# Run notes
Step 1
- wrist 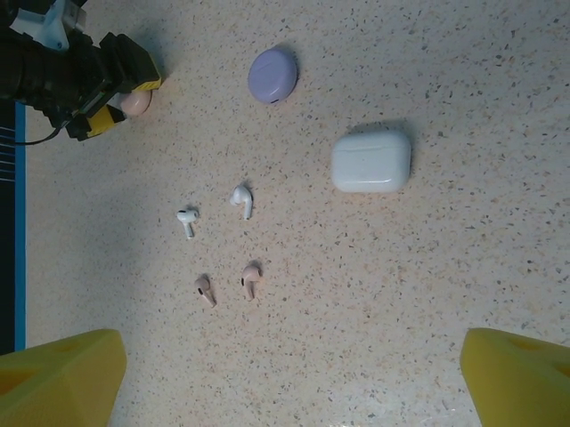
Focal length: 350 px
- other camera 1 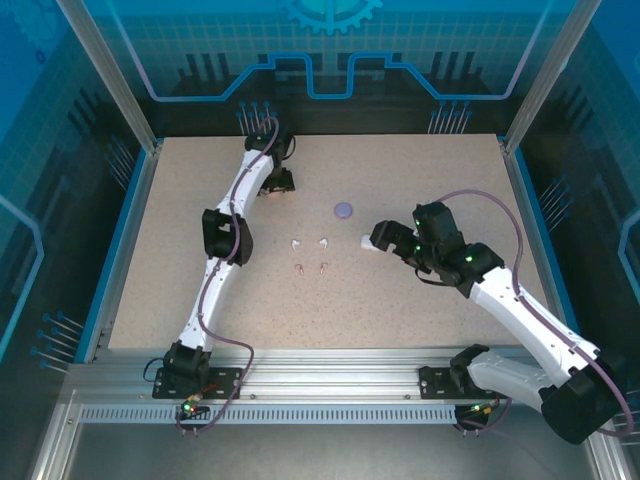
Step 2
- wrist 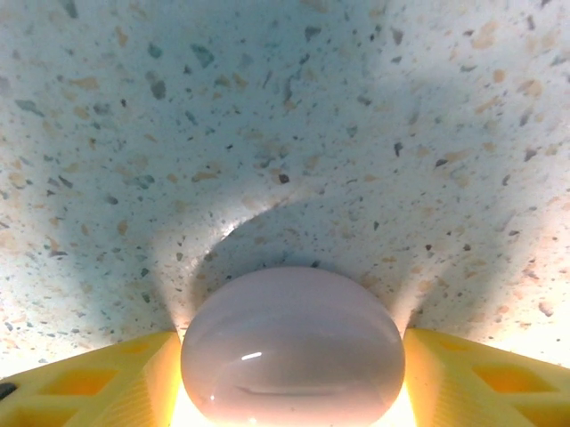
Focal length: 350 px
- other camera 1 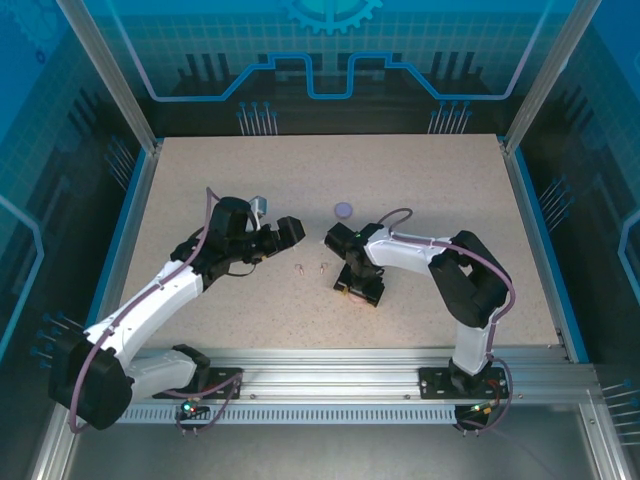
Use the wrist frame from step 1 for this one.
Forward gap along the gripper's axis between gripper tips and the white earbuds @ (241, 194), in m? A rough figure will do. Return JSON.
{"estimate_m": 0.24}
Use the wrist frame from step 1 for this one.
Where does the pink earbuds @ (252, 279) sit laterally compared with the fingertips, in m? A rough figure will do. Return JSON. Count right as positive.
{"right_m": -0.03}
